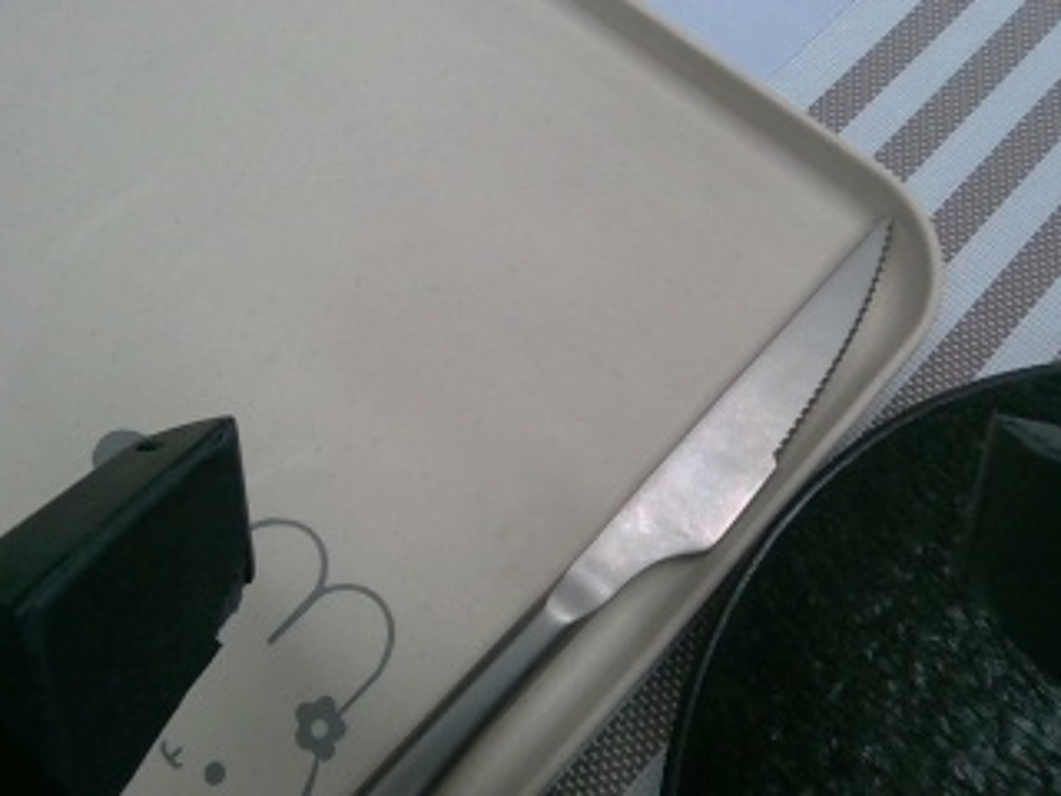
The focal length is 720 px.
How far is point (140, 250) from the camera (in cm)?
19.3
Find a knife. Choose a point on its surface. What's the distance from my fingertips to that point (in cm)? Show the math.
Where the fingertips would meet: pixel (593, 439), depth ≈ 11.2 cm
Knife: pixel (704, 482), depth ≈ 16.6 cm
Forward = object depth - fingertip depth = 16.6 - 11.2 = 5.4 cm
Right of the fingertips ≈ 3.0 cm
Down from the fingertips ≈ 1.3 cm
Straight-line distance = sqrt(forward^2 + right^2 + down^2) = sqrt(5.4^2 + 3.0^2 + 1.3^2) = 6.3 cm
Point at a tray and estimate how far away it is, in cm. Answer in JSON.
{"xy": [432, 233], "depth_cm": 19.3}
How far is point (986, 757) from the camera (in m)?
0.137
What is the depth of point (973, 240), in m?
0.188
